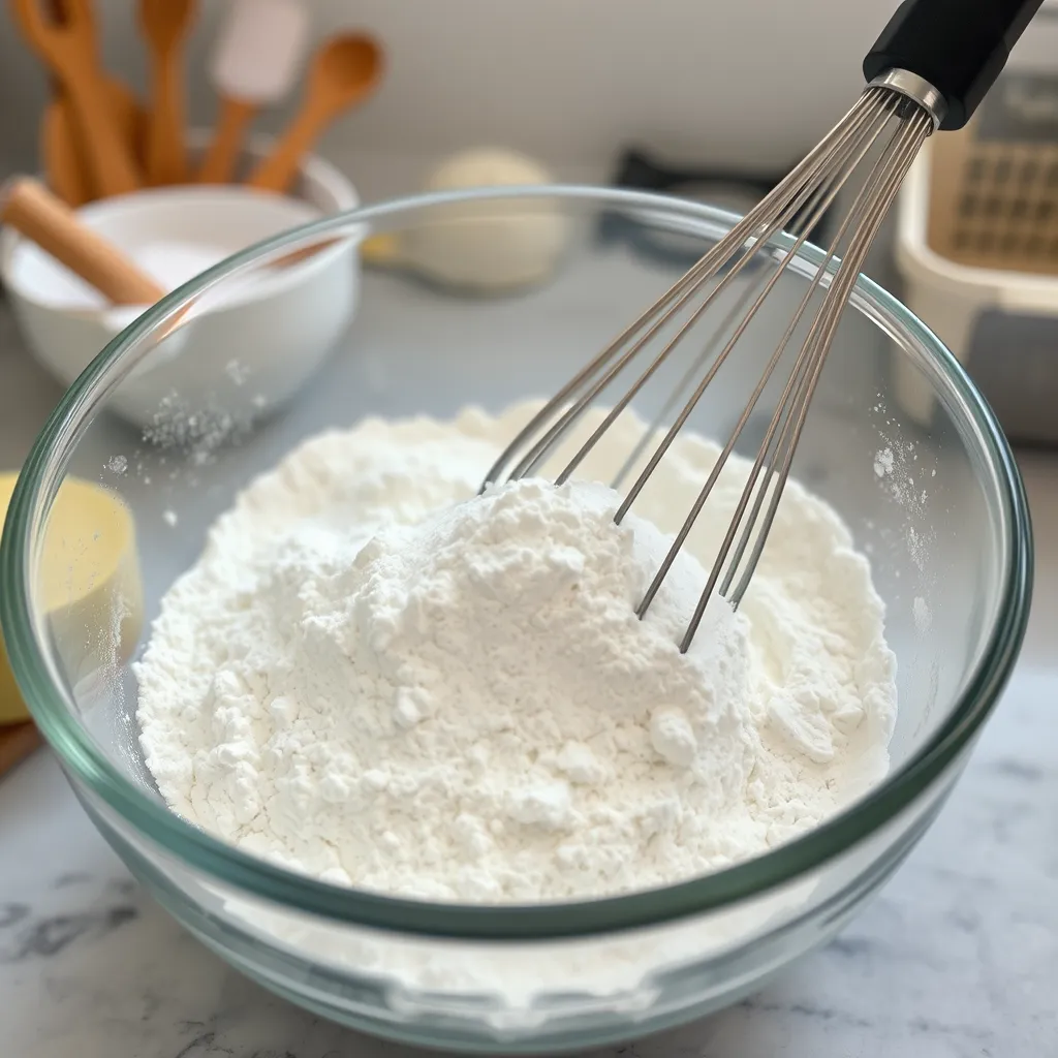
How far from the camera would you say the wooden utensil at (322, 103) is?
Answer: Roughly 93.3 centimeters.
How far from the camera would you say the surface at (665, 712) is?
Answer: Roughly 64.8 centimeters.
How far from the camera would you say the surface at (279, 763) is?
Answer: Roughly 66.9 centimeters.
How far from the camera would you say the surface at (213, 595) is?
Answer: Roughly 75.3 centimeters.
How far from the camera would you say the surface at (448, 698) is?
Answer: Roughly 65.3 centimeters.
